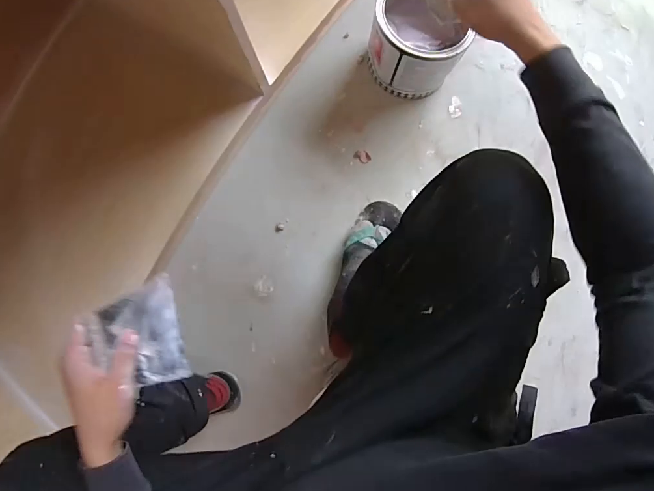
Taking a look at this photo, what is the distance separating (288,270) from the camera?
0.743 m

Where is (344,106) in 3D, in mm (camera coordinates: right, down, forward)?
(32, -261, 724)

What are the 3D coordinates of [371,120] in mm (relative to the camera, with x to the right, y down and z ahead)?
(83, -234, 726)

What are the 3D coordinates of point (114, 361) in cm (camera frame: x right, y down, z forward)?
(-19.5, 10.9, 32.2)

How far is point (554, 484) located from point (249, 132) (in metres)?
0.706

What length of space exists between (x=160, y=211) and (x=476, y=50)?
681mm

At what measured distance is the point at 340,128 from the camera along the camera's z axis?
73.0 centimetres

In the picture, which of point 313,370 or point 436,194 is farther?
point 313,370

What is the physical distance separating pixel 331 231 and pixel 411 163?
195 millimetres

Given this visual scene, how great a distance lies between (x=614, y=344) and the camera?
0.798 feet

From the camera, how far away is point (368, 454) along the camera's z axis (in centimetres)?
33.7

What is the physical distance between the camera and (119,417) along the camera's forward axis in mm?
305

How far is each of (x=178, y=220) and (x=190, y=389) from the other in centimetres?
29.6

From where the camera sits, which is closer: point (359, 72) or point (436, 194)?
point (436, 194)

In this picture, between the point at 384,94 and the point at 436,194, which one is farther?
the point at 384,94

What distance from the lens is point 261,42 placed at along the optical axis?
4.940 ft

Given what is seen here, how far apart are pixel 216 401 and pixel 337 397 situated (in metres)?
0.376

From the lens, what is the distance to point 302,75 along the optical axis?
725mm

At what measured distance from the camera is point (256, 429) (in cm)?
74.2

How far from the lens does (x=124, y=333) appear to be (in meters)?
0.339

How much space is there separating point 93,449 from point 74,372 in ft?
0.251
